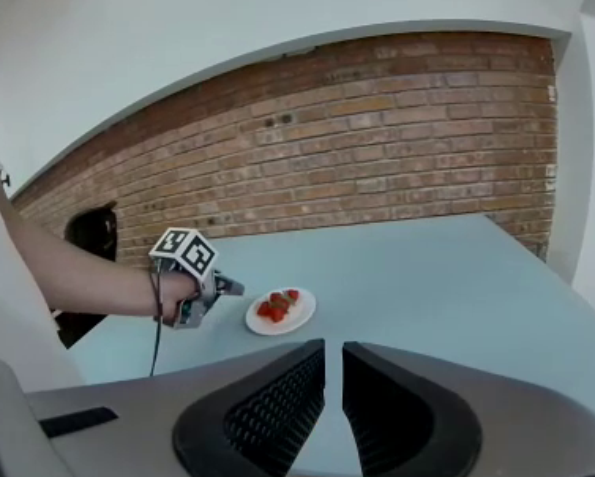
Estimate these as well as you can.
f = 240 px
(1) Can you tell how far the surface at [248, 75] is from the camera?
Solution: About 79.2 centimetres.
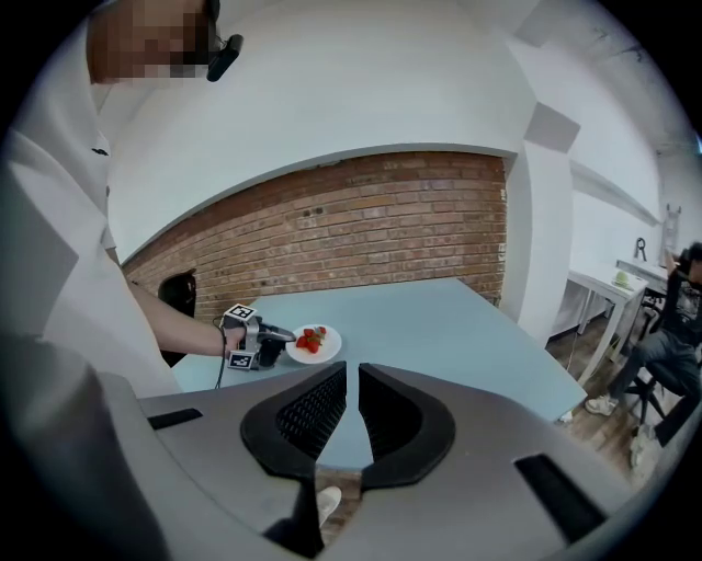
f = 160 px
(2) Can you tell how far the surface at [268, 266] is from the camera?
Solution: About 94.3 centimetres.
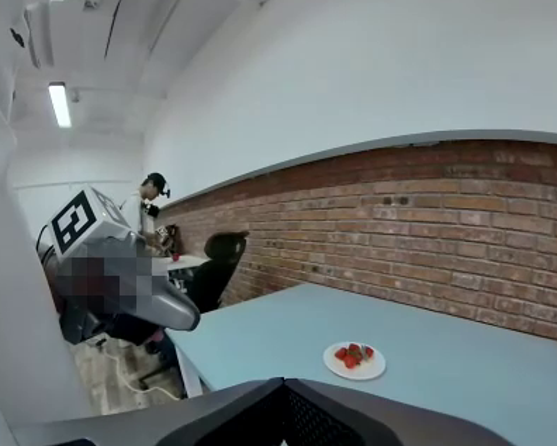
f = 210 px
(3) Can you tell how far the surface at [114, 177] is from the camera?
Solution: About 360.6 centimetres.
